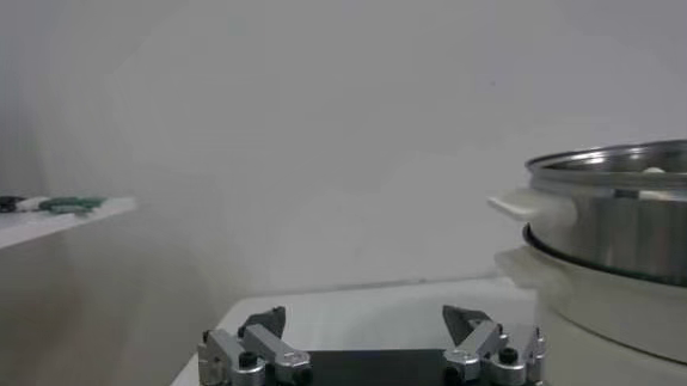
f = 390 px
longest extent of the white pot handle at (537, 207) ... 3.1 in
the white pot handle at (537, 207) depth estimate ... 12.3 in
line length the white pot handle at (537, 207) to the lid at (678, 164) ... 10.2 in
